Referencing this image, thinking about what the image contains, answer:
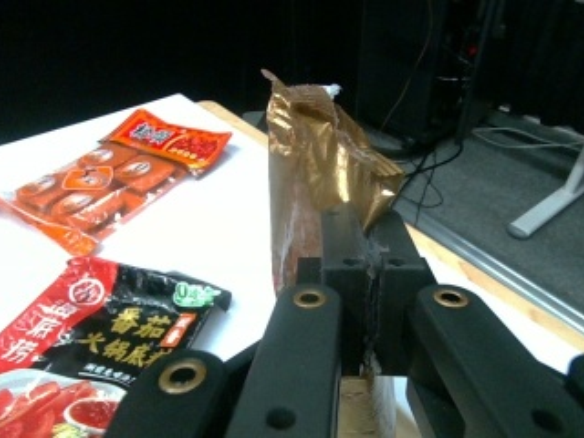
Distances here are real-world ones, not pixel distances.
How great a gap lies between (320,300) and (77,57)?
1.315 m

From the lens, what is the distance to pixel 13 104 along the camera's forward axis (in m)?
1.090

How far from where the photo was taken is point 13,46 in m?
1.037

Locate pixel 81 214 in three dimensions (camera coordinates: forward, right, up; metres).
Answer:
(0.424, -0.217, 0.005)

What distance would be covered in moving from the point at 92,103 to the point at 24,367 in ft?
3.673

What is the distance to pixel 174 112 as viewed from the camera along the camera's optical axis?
65.7 centimetres

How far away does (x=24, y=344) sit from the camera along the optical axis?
0.302 meters

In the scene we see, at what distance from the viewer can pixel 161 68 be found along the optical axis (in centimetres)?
132.5

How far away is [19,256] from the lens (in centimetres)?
41.3

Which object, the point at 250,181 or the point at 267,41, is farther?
the point at 267,41

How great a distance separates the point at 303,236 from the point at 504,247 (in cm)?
134.4

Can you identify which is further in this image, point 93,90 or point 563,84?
point 563,84

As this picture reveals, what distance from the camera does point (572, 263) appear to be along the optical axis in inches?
46.99

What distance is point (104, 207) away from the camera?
0.437 metres

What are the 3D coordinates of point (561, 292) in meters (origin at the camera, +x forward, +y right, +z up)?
(1.111, 0.791, -0.218)

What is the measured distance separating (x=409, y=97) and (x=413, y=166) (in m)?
0.292

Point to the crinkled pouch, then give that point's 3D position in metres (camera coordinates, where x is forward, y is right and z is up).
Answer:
(318, 172), at (0.110, 0.008, 0.013)

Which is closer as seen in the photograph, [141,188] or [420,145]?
[141,188]
